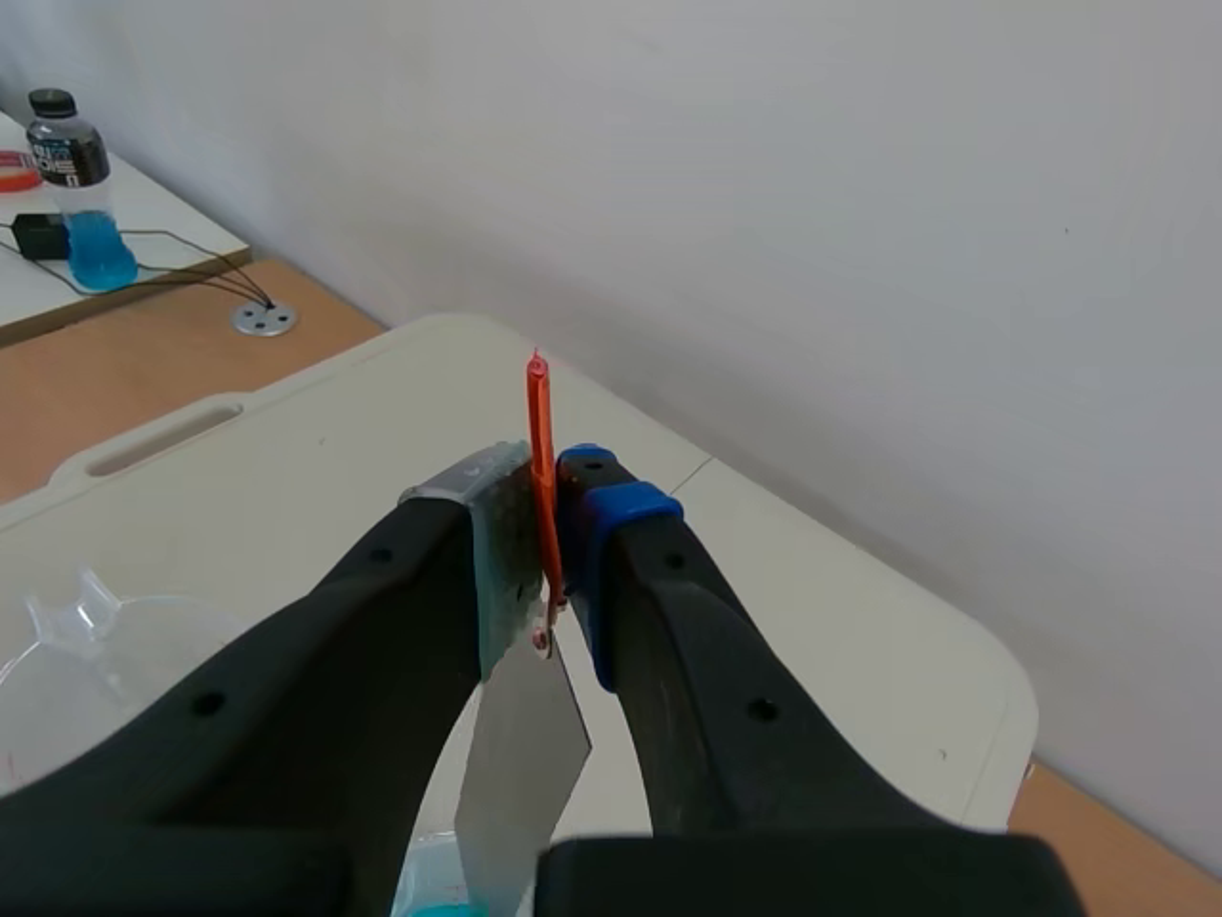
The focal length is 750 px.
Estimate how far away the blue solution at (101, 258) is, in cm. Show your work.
Physical size ≈ 9.2 cm
Opposite edges: (92, 211), (108, 290)
Size in the image = √((108 − 92)² + (290 − 211)²) = 81 px
Depth = focal length × physical size / size in the image = 750 × 9.2 / 81 = 85.2 cm
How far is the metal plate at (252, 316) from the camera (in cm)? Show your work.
Physical size ≈ 7.7 cm
Opposite edges: (231, 318), (296, 318)
Size in the image = 296 − 231 = 65 px
Depth = focal length × physical size / size in the image = 750 × 7.7 / 65 = 88.8 cm
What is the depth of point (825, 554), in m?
0.522
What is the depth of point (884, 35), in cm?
49.1
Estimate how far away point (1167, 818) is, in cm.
65.1
